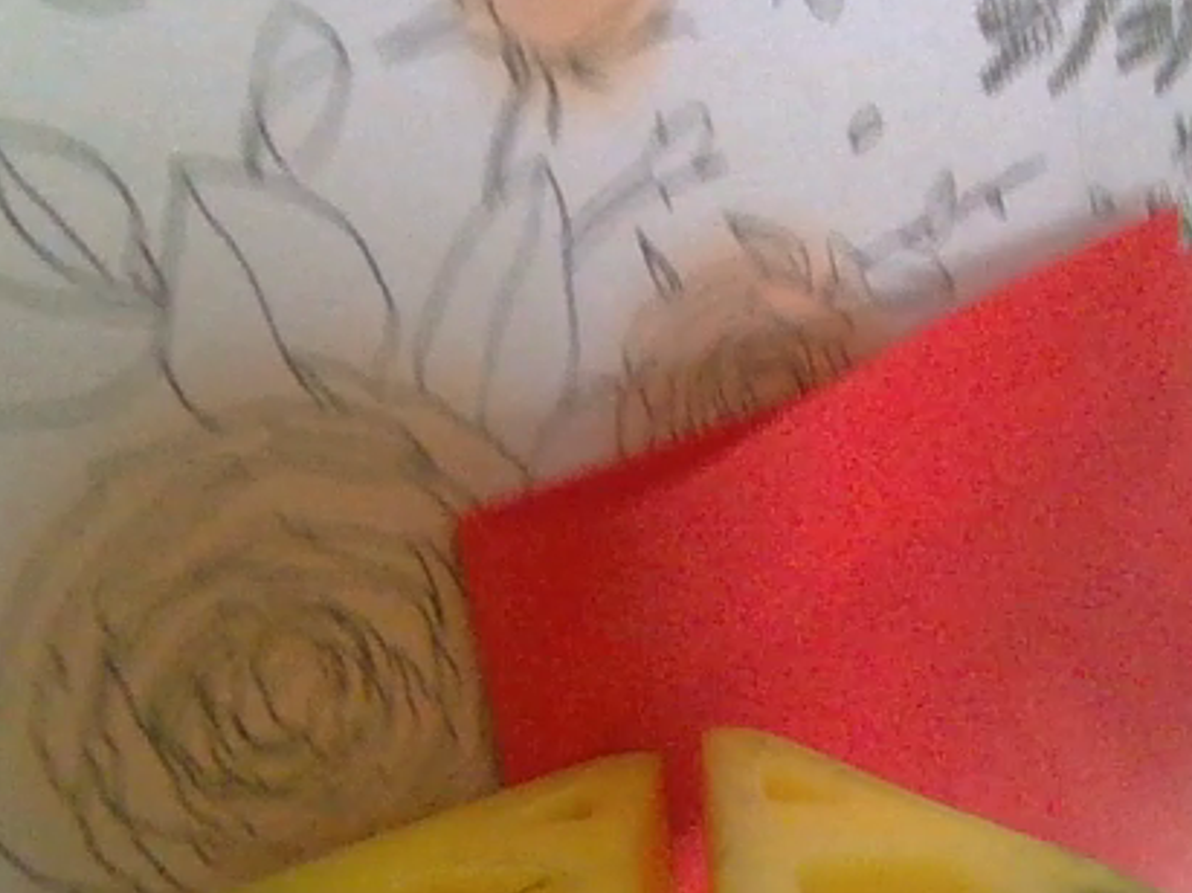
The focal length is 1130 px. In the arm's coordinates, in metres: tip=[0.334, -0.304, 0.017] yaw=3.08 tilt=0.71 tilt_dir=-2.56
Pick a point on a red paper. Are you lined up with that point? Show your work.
Red paper: at (938, 572)
Going straight down, the gripper lands at: (656, 781)
Error right in the image ~ 0.033 m
Error up in the image ~ 0.014 m
Image right, in the arm's axes = (cos(yaw), sin(yaw)) = (cos(3.08), sin(3.08)) = (-0.998, 0.062)
Image up, in the arm's axes = (-sin(yaw), cos(yaw)) = (-0.062, -0.998)
Move = error right * image right + error up * image up = 0.033 * (-0.998, 0.062) + 0.014 * (-0.062, -0.998) = (-0.034, -0.012) m
Goal = tip + move = (0.334, -0.304) + (-0.034, -0.012) = (0.300, -0.316) m
Distance to move = sqrt((-0.034)**2 + (-0.012)**2) = 0.036 m
Lined up (within 0.02 m)? 0.036 >= 0.02, so no
